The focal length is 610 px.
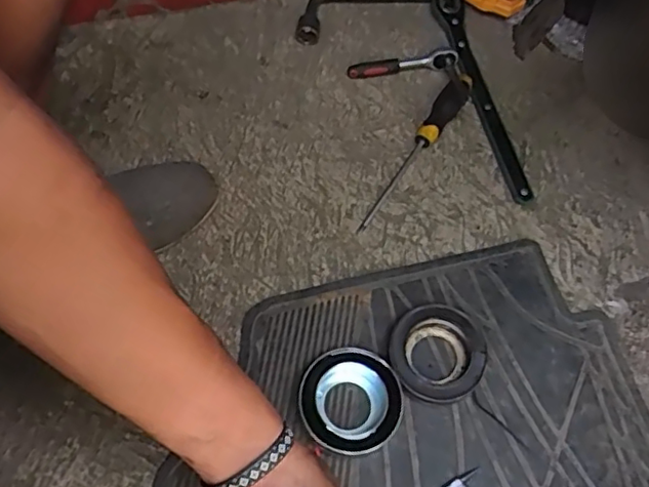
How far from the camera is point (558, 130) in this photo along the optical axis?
758 millimetres

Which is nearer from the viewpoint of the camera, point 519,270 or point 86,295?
point 86,295

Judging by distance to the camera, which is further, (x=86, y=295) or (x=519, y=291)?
(x=519, y=291)

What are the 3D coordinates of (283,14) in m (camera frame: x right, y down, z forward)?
(-0.056, -0.314, 0.823)

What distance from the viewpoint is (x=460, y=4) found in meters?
0.825

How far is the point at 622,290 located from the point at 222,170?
0.472 meters

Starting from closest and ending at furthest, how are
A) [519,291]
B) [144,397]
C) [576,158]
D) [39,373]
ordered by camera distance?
[144,397] → [39,373] → [519,291] → [576,158]

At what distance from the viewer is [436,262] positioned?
0.661m

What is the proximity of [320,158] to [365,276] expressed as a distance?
0.164 metres

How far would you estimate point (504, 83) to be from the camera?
2.564ft

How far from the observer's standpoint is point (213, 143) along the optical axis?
0.721 meters

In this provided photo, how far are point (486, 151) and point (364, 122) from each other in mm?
157

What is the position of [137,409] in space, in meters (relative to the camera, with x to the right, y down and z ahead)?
(-0.107, 0.095, 0.362)

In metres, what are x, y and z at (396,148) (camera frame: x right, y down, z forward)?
(0.089, -0.117, 0.736)

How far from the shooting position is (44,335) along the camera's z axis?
1.098 ft

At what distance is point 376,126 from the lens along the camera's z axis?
750 millimetres

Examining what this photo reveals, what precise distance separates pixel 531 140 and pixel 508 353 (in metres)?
0.294

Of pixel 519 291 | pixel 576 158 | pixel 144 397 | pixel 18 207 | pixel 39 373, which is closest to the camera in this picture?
pixel 18 207

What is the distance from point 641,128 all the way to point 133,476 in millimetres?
698

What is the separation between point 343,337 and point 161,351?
0.946 feet

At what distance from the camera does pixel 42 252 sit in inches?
12.76

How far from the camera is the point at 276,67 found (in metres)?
0.789

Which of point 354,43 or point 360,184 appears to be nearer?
point 360,184
